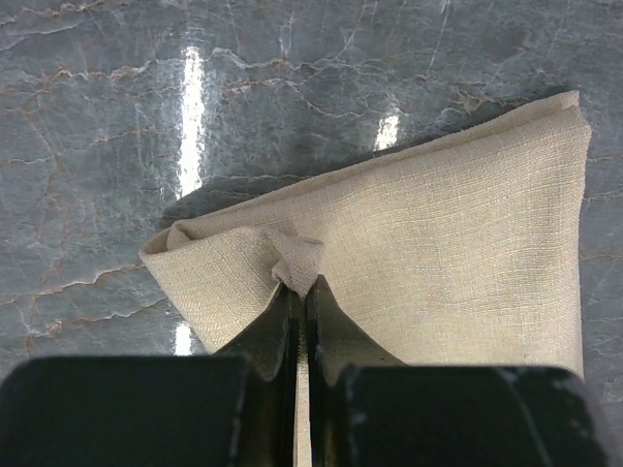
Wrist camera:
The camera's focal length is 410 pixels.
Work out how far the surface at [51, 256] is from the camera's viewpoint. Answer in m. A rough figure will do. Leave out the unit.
0.17
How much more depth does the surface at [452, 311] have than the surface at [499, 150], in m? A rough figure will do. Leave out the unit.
0.03
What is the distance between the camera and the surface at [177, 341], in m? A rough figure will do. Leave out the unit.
0.20
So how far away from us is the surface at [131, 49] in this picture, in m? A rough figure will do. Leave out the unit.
0.14
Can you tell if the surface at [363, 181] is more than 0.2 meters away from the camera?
no
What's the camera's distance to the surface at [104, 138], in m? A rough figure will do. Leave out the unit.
0.15
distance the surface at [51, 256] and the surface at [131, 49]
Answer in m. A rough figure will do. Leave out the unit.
0.10
